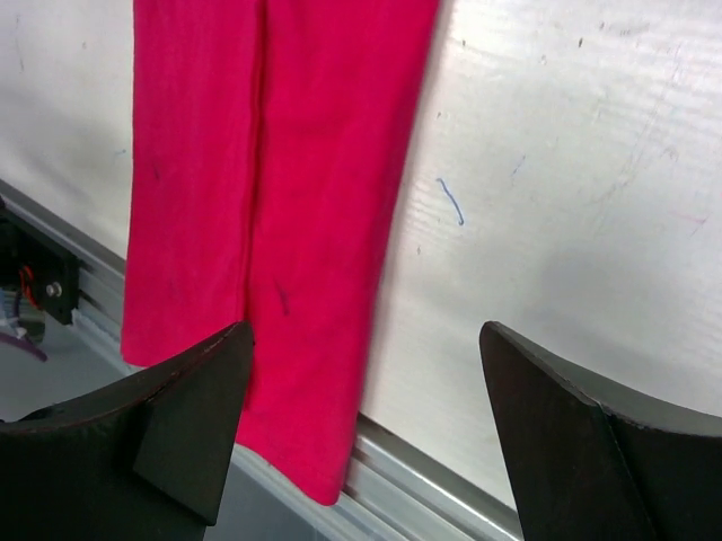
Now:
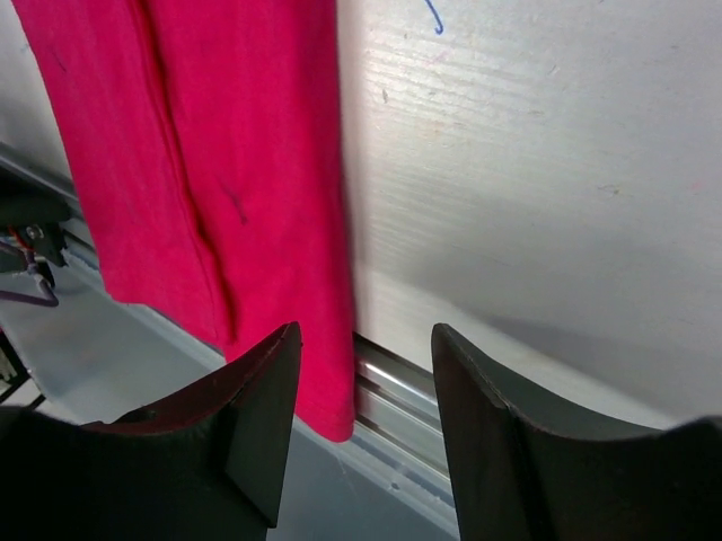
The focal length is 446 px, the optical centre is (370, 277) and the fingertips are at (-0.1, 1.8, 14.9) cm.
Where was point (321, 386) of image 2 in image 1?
[323, 453]
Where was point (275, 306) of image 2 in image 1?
[293, 382]
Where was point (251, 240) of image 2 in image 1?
[287, 328]
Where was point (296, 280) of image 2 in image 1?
[320, 363]
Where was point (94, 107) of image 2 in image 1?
[173, 209]
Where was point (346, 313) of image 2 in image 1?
[356, 394]
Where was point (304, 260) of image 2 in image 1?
[333, 350]
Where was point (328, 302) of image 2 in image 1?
[346, 383]
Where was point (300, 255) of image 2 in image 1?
[331, 345]
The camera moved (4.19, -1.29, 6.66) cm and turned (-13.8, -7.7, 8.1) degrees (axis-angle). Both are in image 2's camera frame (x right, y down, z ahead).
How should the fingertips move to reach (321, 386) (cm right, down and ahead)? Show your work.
In image 1: (323, 453)
Lens distortion: small
Without the rotation = (323, 453) rotated by (13.8, 7.7, -8.1) degrees = (401, 338)
Shift in x = 401 - 321 = 80 px
Pixels from centre = 401 - 370 = 31 px
Depth = (focal length * move right - pixels from centre * move ahead) / shift = (446 * 4.19 - 31 * 6.66) / 80 = (1868.74 - 206.46) / 80 = 1662.28 / 80 = 20.8 cm
Right of the camera = (x - centre x) * depth / focal length = (321 - 370) * 20.8 / 446 = -2.3 cm
Down from the camera = (y - centre y) * depth / focal length = (386 - 277) * 20.8 / 446 = 5.1 cm
From the fingertips = (right, down, depth) - fingertips = (-2.3, 5.1, 20.8) - (-0.1, 1.8, 14.9) = (-2.2, 3.3, 5.9) cm
Between the fingers? no
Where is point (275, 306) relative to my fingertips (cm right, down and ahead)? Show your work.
In image 1: (293, 382)
Lens distortion: small
Without the rotation = (293, 382) rotated by (13.8, 7.7, -8.1) degrees = (363, 277)
Shift in x = 363 - 275 = 88 px
Pixels from centre = 363 - 370 = -7 px
Depth = (focal length * move right - pixels from centre * move ahead) / shift = (446 * 4.19 - (-7) * 6.66) / 88 = (1868.74 - (-46.62)) / 88 = 1915.36 / 88 = 21.8 cm
Right of the camera = (x - centre x) * depth / focal length = (275 - 370) * 21.8 / 446 = -4.6 cm
Down from the camera = (y - centre y) * depth / focal length = (306 - 277) * 21.8 / 446 = 1.4 cm
From the fingertips = (right, down, depth) - fingertips = (-4.6, 1.4, 21.8) - (-0.1, 1.8, 14.9) = (-4.5, -0.4, 6.9) cm
Between the fingers? no
